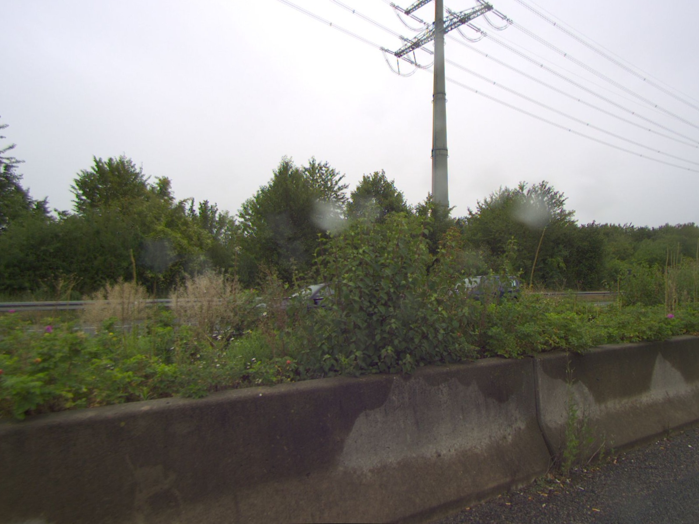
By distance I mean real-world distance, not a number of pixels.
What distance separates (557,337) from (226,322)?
9.65 feet

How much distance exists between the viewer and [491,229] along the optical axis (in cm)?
3806

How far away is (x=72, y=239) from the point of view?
783 inches

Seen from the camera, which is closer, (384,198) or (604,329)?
(604,329)

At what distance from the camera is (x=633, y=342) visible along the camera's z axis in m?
4.12

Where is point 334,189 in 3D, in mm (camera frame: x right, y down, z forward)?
(-1269, -5974, 37072)

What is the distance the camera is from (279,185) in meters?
25.5

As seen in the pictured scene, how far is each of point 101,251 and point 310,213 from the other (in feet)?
37.1

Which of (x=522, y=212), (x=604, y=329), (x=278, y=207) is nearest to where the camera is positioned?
(x=604, y=329)

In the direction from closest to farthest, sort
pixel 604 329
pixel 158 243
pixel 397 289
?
1. pixel 397 289
2. pixel 604 329
3. pixel 158 243

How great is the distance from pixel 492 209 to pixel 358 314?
143 ft

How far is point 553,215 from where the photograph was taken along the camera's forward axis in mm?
36017

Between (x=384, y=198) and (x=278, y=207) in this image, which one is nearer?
(x=278, y=207)

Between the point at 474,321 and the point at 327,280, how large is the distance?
1348 mm

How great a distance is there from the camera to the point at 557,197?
3672cm

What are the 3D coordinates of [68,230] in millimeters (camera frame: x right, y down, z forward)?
(-13064, -1390, 19915)

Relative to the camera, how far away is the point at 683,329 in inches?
192

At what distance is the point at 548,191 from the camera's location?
3620 cm

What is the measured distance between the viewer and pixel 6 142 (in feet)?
82.9

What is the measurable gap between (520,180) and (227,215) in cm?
2451

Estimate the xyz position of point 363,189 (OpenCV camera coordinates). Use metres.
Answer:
(1.30, -6.45, 39.90)

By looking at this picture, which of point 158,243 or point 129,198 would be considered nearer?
point 158,243

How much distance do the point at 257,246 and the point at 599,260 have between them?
33.9 m
